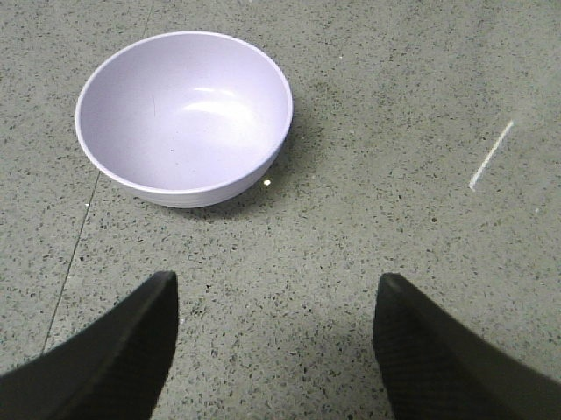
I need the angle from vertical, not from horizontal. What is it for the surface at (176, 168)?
About 81°
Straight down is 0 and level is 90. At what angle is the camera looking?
About 29°
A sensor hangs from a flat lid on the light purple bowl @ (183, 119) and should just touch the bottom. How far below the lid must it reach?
About 50 millimeters
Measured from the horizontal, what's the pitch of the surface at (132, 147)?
About 48°
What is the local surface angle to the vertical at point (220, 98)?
About 51°
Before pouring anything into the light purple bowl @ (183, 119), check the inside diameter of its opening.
About 126 millimeters
